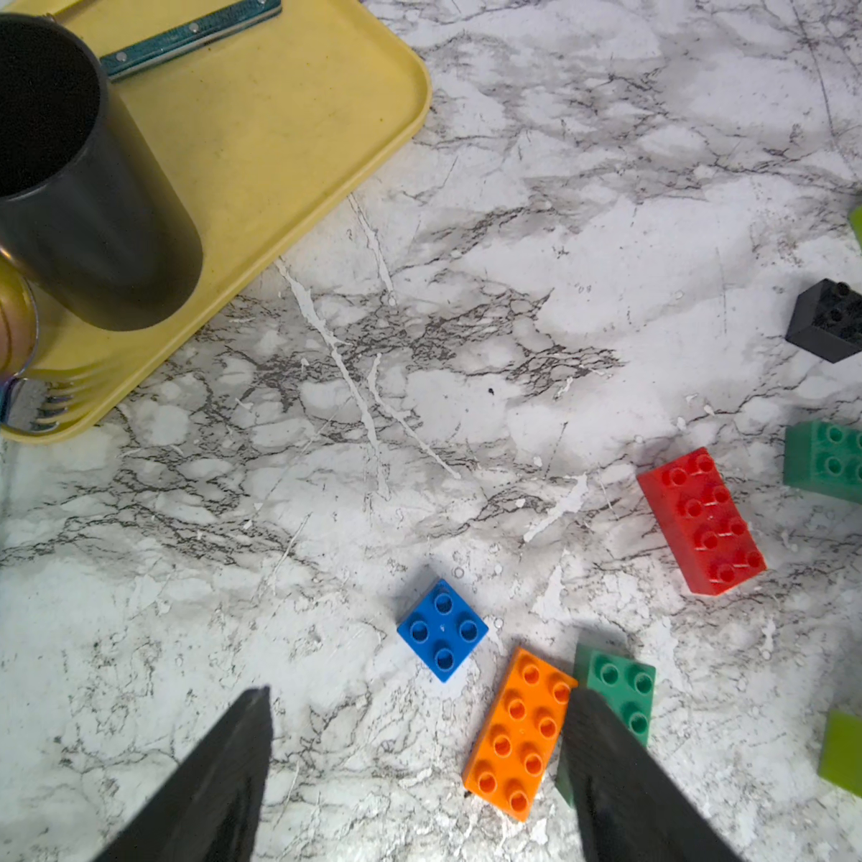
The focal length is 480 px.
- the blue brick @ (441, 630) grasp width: 1.2 inches
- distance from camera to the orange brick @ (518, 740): 8.7 inches
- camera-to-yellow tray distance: 11.0 inches
